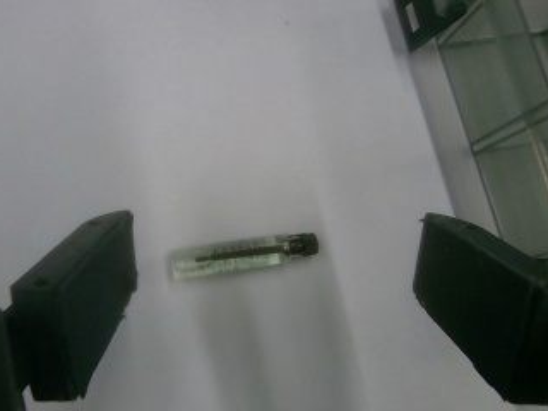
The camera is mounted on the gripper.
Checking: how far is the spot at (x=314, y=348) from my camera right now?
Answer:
13.5 cm
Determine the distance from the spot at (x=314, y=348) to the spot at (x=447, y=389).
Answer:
5.1 cm
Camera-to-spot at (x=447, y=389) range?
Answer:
13.9 cm
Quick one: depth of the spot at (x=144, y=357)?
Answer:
12.5 cm
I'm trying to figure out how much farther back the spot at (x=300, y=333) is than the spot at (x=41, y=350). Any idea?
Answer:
7.3 cm
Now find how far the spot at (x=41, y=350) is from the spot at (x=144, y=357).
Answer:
7.0 cm
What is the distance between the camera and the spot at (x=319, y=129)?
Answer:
15.1 cm
